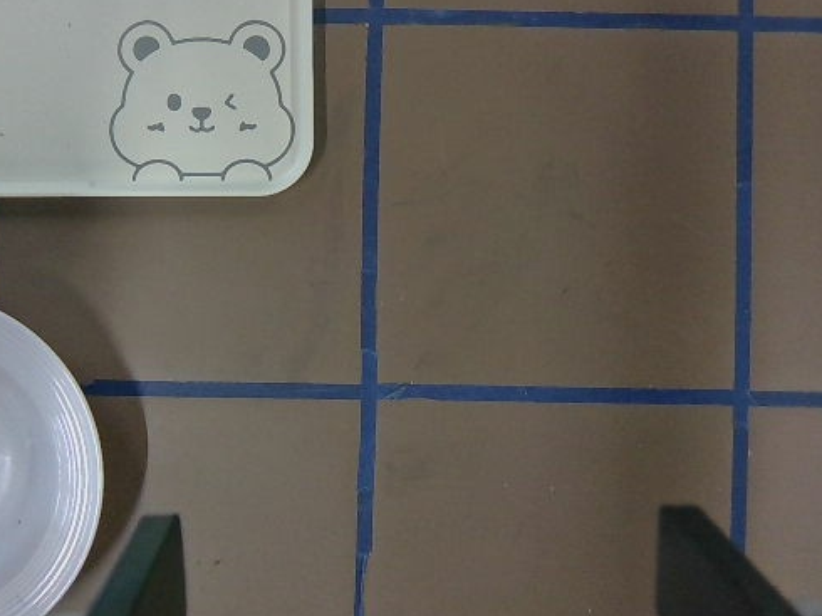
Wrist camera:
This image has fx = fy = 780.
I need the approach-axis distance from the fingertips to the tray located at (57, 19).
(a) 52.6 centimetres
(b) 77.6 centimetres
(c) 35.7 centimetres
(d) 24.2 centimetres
c

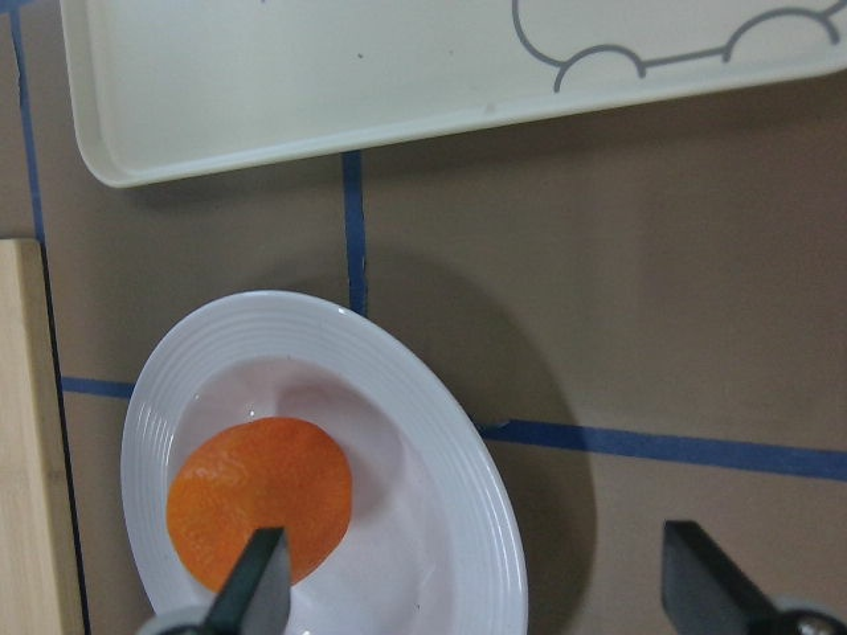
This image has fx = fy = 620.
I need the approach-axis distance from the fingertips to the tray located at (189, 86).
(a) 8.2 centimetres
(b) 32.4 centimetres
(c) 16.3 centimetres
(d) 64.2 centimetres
c

